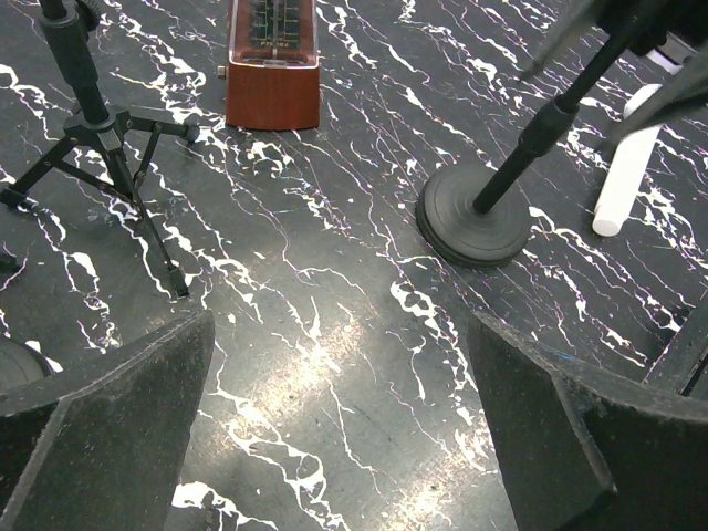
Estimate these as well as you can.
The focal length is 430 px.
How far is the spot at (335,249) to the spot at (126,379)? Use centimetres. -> About 29.3 centimetres
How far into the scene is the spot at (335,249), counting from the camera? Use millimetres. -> About 378 millimetres
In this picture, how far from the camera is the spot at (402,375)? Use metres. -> About 0.335 metres
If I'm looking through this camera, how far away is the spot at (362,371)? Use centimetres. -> About 33.2 centimetres
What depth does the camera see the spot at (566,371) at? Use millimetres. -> About 91 millimetres
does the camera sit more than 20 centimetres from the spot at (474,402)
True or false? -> True
